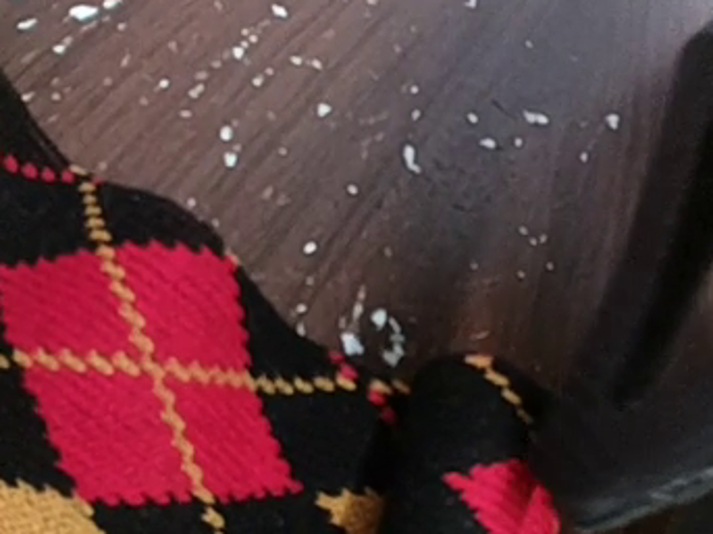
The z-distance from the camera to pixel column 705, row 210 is 10 centimeters.
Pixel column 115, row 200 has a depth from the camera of 10 centimeters.
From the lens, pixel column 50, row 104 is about 12 centimeters away.
